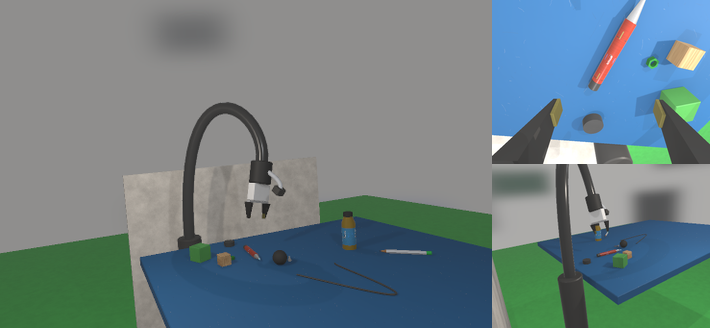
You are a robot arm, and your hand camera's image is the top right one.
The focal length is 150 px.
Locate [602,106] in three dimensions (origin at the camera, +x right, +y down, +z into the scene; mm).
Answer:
(3, 45, 265)

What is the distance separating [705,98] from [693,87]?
5.6 centimetres

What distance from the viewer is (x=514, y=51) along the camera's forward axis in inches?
7.27

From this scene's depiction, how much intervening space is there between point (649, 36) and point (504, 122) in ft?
0.861

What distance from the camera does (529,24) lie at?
17.2 centimetres

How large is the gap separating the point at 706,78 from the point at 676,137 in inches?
10.28

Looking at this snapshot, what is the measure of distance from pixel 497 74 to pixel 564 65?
8.6 centimetres

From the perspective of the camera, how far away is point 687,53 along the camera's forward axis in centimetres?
19.9

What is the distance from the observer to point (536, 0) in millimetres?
161

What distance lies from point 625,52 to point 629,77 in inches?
1.81

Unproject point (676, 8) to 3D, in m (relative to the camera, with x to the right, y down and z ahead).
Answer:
(0.101, -0.098, 0.193)

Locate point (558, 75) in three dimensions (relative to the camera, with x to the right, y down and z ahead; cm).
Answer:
(-6.2, -1.0, 21.4)

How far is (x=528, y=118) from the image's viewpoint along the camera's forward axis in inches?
9.73

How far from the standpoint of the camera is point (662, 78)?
255mm

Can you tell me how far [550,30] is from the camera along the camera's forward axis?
17.9cm

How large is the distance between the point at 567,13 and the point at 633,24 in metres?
0.079

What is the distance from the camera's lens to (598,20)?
0.183m

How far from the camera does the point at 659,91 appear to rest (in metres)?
0.272
